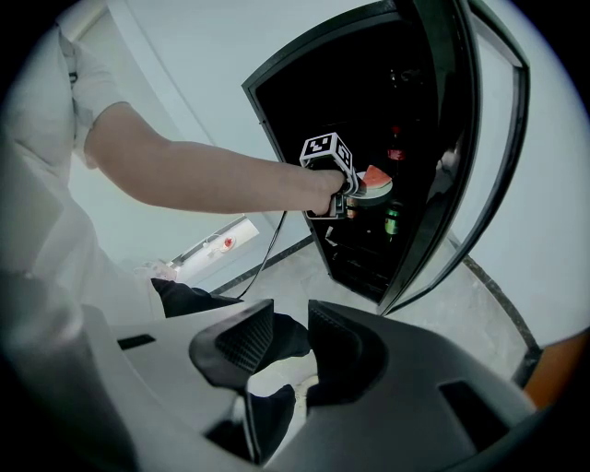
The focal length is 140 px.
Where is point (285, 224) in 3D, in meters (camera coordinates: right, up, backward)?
(-0.069, 0.072, -1.002)

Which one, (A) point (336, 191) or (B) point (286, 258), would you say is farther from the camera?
(B) point (286, 258)

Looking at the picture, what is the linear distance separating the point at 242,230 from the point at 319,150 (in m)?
0.948

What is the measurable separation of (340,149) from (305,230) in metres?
0.882

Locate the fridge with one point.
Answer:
(355, 93)

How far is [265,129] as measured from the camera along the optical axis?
300 mm

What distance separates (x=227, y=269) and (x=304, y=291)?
2.181 ft

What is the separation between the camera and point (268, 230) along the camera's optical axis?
974 mm

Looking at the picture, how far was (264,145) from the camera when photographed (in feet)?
2.116

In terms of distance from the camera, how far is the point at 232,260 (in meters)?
1.042

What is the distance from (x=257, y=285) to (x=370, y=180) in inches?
44.47

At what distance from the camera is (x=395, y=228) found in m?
0.447

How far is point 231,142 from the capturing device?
0.583 m

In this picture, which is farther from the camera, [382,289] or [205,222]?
[205,222]

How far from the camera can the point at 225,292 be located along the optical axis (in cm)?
123.8

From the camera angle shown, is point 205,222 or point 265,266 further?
point 265,266

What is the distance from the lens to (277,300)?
0.990 m

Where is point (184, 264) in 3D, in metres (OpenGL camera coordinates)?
(-1.079, -0.292, -1.145)
